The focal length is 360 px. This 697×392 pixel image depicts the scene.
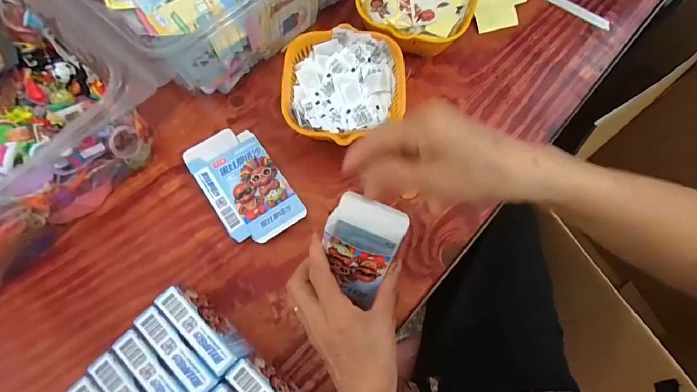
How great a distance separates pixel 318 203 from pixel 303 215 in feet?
0.074

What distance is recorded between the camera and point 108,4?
1.205 feet

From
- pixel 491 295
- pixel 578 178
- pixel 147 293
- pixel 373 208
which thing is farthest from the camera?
pixel 491 295

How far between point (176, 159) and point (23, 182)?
0.463ft

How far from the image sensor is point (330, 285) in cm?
31.8

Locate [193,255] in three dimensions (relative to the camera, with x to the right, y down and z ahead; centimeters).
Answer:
(-17.5, 6.8, 41.5)

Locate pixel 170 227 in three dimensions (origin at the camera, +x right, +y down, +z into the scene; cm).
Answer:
(-20.5, 3.6, 42.4)

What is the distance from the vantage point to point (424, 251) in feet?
1.334

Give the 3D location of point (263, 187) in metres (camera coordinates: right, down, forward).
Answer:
(-0.098, -0.010, 0.423)

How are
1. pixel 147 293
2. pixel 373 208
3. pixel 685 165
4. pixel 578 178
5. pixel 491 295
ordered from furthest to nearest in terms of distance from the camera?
1. pixel 685 165
2. pixel 491 295
3. pixel 147 293
4. pixel 373 208
5. pixel 578 178

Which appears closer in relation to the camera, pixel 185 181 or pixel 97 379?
pixel 97 379

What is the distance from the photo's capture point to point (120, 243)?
1.386 ft

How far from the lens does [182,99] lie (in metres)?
0.476

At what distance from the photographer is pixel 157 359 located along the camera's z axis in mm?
321

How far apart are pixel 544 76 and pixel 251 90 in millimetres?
394

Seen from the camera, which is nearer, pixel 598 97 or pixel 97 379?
pixel 97 379

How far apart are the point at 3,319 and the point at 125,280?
12.7 cm

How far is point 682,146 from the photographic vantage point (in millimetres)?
753

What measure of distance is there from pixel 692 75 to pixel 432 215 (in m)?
0.669

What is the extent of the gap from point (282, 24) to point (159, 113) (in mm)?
194

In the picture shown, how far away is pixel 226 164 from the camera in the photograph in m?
0.430

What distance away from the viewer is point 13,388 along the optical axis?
1.231 ft
